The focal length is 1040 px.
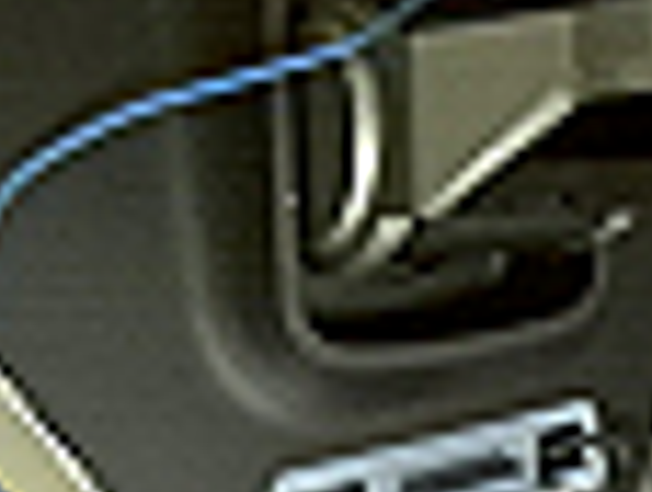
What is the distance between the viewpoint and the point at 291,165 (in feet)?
1.557

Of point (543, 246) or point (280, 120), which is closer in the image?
point (280, 120)

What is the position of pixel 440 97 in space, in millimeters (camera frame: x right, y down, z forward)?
(47, -60, 421)

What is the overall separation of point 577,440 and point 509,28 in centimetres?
30.8

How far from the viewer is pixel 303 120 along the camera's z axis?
467 mm

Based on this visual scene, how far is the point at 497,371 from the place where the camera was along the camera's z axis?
58.2cm

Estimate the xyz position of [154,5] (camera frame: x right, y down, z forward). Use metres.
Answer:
(-0.077, -0.108, 0.481)

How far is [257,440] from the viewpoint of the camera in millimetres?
498

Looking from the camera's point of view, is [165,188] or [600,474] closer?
[165,188]

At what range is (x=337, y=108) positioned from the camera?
45.1cm

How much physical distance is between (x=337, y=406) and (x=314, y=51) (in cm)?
17.9

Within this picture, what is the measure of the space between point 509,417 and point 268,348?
0.546 feet

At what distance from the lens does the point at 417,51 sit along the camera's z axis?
42.4 cm

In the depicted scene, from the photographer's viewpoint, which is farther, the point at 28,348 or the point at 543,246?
the point at 543,246

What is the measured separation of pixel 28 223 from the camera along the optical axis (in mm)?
451

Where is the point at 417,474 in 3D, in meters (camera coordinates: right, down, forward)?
(0.049, 0.122, 0.544)

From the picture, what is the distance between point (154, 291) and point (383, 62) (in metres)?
0.145

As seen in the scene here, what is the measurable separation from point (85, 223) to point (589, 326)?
316mm

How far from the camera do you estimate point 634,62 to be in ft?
1.166

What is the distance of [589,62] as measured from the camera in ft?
1.221

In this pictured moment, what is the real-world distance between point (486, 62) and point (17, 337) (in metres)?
0.226
